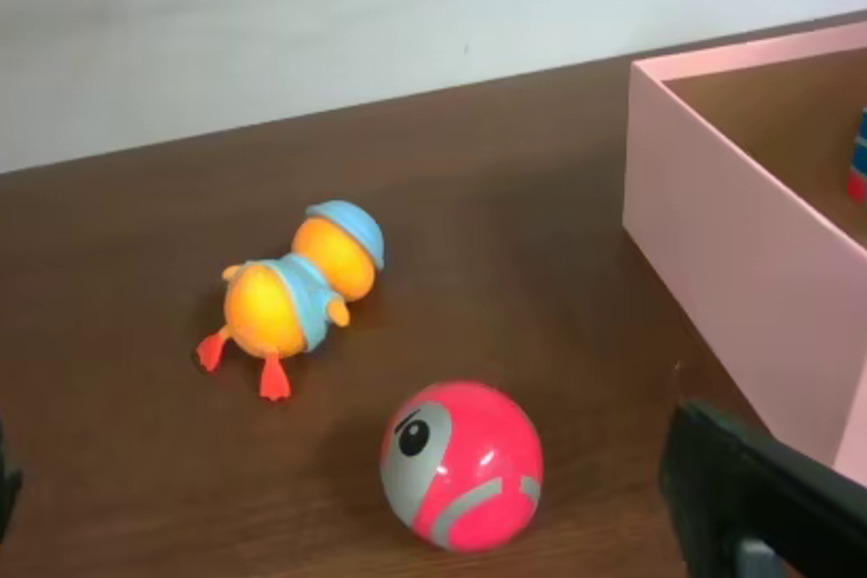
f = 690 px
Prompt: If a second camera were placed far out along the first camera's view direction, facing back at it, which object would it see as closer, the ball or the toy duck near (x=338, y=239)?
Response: the toy duck

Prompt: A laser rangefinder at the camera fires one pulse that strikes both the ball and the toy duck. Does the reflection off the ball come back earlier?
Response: yes

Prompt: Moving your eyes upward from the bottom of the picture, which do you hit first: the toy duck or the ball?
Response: the ball

